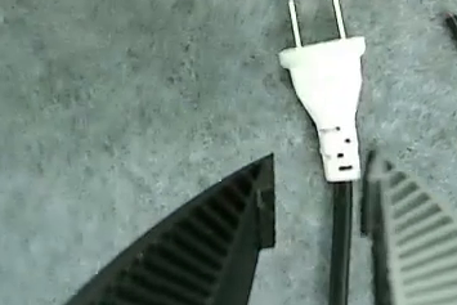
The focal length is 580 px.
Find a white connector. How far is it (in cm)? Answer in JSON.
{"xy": [325, 70], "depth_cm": 15.6}
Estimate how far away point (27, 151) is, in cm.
16.7
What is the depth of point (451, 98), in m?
0.160
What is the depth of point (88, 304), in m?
0.083
